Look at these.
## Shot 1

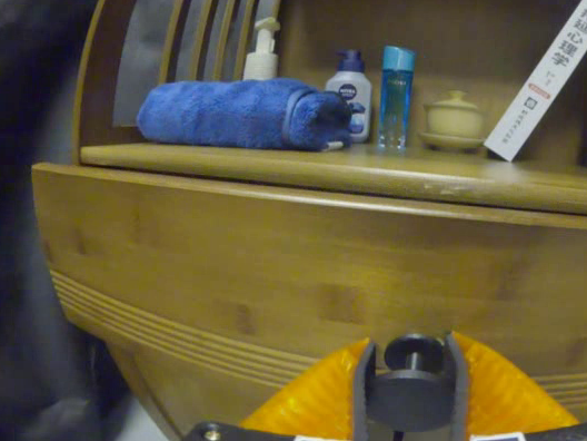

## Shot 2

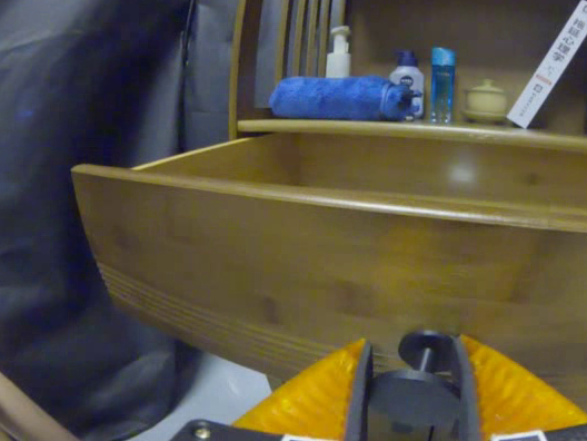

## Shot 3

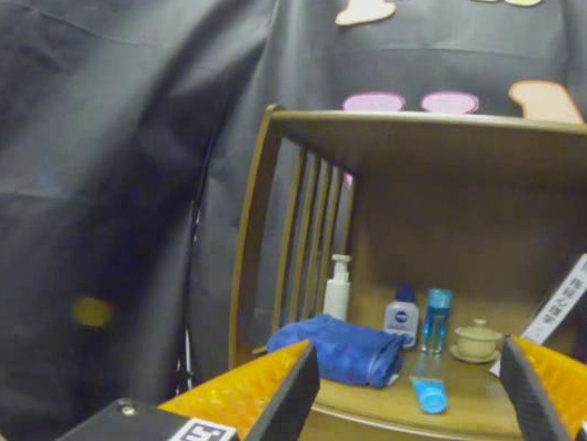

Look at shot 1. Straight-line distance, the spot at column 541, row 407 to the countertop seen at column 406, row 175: 13.3 cm.
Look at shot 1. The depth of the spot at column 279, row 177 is 19.0 cm.
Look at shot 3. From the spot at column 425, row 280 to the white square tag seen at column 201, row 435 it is 61.7 cm.
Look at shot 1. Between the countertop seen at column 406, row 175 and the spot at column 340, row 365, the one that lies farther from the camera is the countertop seen at column 406, row 175.
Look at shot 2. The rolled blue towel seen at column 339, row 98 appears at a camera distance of 39.5 cm.
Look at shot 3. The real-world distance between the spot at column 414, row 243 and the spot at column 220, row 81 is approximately 64.5 cm.
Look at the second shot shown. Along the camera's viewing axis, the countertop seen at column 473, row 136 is 29.1 cm out.
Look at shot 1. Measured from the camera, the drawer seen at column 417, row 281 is 16.1 cm away.
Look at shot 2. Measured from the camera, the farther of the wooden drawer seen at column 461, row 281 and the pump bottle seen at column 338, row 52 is the pump bottle.
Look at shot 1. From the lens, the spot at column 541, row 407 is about 7.3 cm away.
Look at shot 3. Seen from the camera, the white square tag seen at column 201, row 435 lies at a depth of 7.6 cm.
